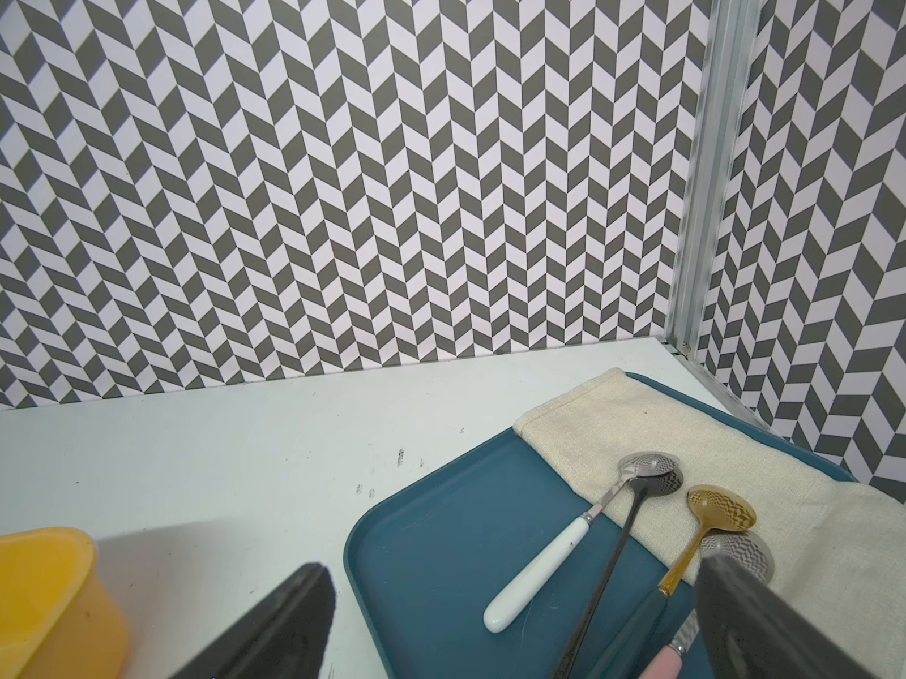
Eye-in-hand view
Does the end effector have to travel left to line up with the shallow yellow plastic storage box @ (30,600)? (Y/N) Y
How far does the hand have to reach forward to get level with the shallow yellow plastic storage box @ (30,600) in metres? 0.068 m or so.
